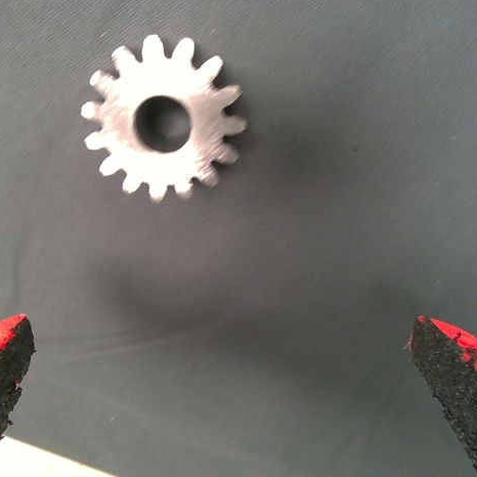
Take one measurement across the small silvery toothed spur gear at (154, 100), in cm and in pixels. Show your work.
Real size ≈ 3.5 cm
Endpoints: (131, 52), (192, 179)
Size in the image = √((192 − 131)² + (179 − 52)²) = 141 px
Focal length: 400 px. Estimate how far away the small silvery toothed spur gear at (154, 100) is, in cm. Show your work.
Depth = focal length × real size / size in the image = 400 × 3.5 / 141 = 9.9 cm
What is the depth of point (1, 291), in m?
0.155
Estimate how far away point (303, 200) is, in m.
0.132
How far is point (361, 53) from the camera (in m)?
0.113
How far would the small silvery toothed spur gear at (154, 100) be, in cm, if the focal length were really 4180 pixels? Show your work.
Depth = focal length × real size / size in the image = 4180 × 3.5 / 141 = 103.8 cm
